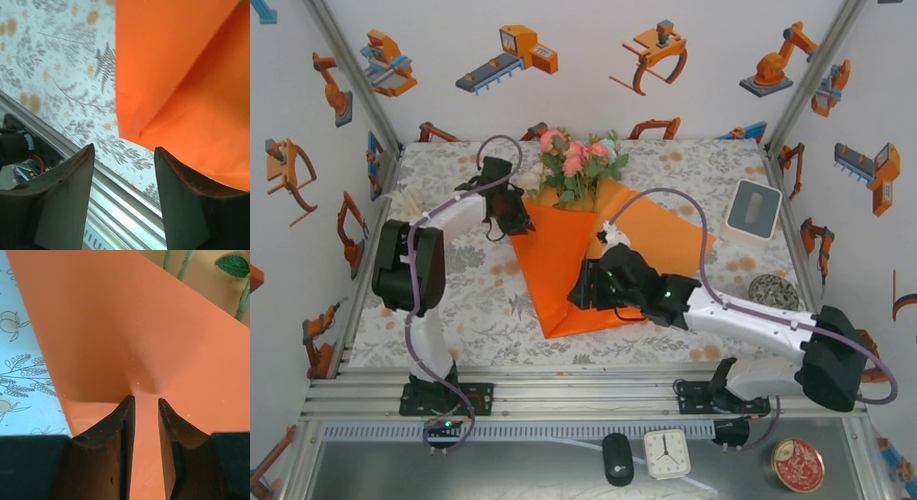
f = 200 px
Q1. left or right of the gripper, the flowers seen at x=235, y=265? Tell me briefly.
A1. That's right.

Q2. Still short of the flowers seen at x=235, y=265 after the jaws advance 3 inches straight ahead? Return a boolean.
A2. True

